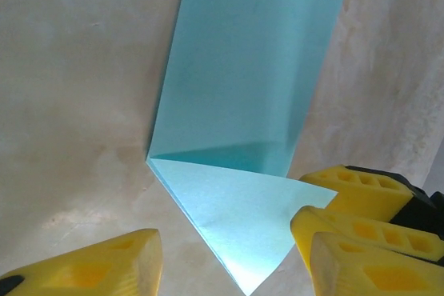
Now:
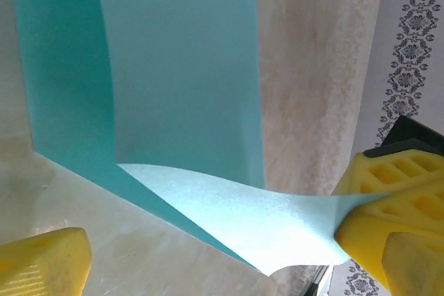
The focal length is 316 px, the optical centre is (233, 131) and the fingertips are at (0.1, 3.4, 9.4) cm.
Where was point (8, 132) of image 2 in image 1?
[132, 141]
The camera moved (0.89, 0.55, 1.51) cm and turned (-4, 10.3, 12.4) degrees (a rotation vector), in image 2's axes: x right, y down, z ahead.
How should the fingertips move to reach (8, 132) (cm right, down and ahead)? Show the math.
Same point in image 1: (132, 141)
Lens distortion: small
Corrected for the turn = (132, 141) rotated by (4, -10.3, -12.4) degrees = (68, 149)
Parallax in x = 68 − 8 = 60 px
Pixels from centre = 68 − 233 = -165 px
Depth = (focal length × move right − pixels from centre × move ahead) / parallax = (316 × 0.89 − (-165) × 1.51) / 60 = (281.24 − (-249.15)) / 60 = 530.39 / 60 = 8.8 cm
Right of the camera = (x − centre x) × depth / focal length = (8 − 233) × 8.8 / 316 = -6.3 cm
Down from the camera = (y − centre y) × depth / focal length = (132 − 131) × 8.8 / 316 = 0.0 cm
Offset = (right, down, depth) − fingertips = (-6.3, 0.0, 8.8) − (0.1, 3.4, 9.4) = (-6.4, -3.4, -0.6) cm
Is that point where the fingertips would close? no
